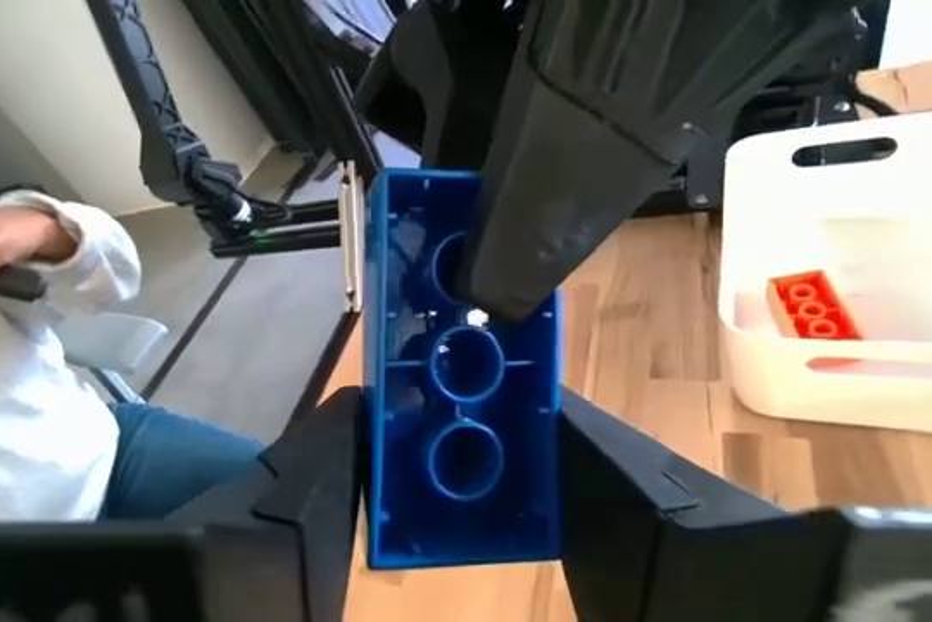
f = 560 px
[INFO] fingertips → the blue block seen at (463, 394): 17 mm
